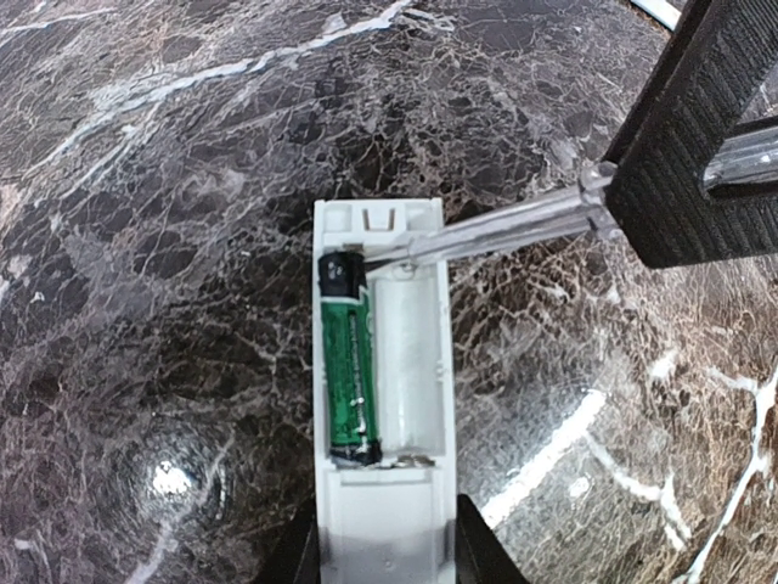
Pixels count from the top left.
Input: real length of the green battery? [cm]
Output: About 4.3 cm
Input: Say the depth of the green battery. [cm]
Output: About 7.5 cm
